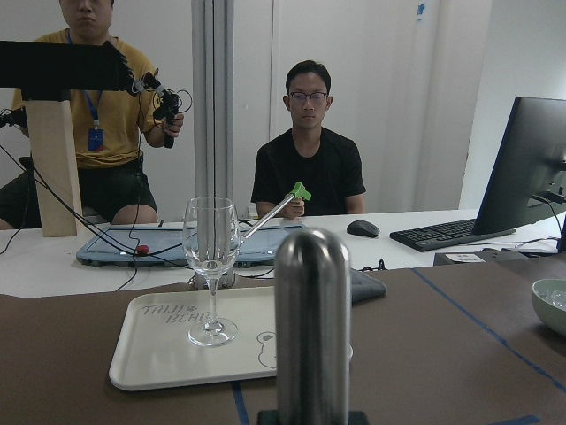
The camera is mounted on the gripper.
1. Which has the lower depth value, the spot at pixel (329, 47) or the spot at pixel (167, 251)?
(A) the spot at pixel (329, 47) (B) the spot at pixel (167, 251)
B
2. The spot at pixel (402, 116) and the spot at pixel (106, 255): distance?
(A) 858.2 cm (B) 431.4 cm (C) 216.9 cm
C
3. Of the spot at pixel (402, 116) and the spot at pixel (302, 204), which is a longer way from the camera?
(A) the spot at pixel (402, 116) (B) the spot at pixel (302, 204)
A
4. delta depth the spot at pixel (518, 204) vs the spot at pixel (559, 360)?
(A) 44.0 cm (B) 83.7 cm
A
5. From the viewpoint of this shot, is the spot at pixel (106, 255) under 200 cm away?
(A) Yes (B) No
A
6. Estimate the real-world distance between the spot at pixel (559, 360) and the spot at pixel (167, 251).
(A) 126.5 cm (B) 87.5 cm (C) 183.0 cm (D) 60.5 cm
B
